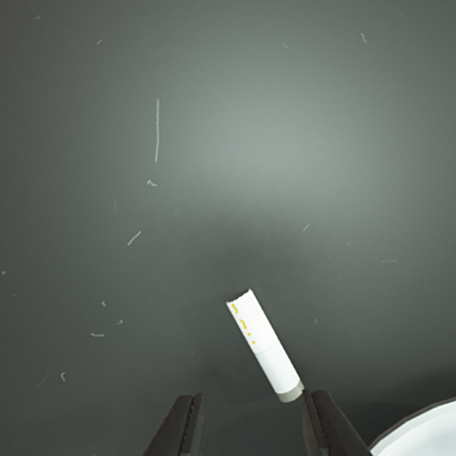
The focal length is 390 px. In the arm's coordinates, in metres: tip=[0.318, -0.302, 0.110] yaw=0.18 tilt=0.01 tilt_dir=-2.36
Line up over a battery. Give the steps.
Battery: pixel (265, 345)
Spot straight below the gripper: (252, 363)
Offset right in the image ≈ 0.005 m
Offset up in the image ≈ 0.011 m
Image right, in the arm's axes = (cos(yaw), sin(yaw)) = (cos(0.18), sin(0.18)) = (0.984, 0.179)
Image up, in the arm's axes = (-sin(yaw), cos(yaw)) = (-0.179, 0.984)
Move = offset right · image right + offset up · image up = 0.005 · (0.984, 0.179) + 0.011 · (-0.179, 0.984) = (0.003, 0.012) m
Target = tip + move = (0.318, -0.302) + (0.003, 0.012) = (0.321, -0.290) m
Distance to move = √(0.003² + 0.012²) = 0.012 m
Lined up already (within 0.02 m)? 0.012 < 0.02, so yes
